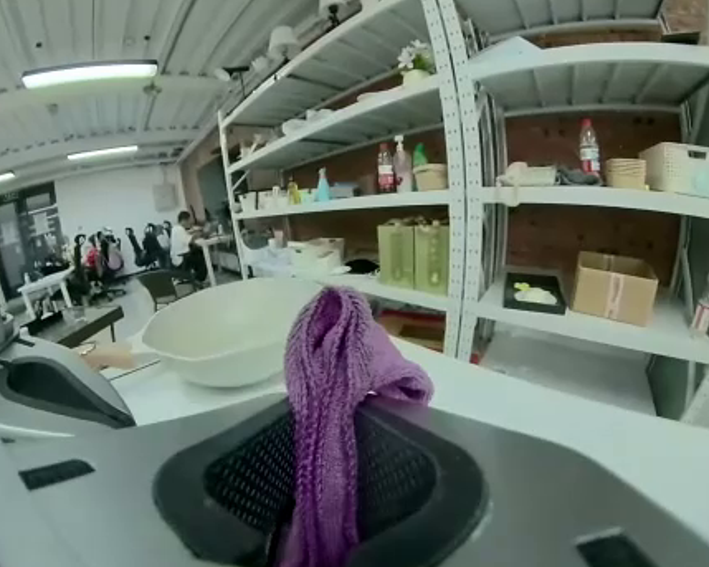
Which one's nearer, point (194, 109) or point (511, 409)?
point (511, 409)
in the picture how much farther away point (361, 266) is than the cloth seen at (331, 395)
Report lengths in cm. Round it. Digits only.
142
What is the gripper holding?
A purple knitted cloth
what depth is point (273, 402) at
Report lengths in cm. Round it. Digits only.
9
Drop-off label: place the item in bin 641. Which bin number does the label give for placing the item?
The label says bin 641.
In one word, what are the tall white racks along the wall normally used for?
Storage
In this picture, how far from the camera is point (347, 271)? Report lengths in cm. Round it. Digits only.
146
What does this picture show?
A gripper holds a purple cloth near a large pale bowl on a white table, with stocked shelves behind and people in the background of a workshop-like room.
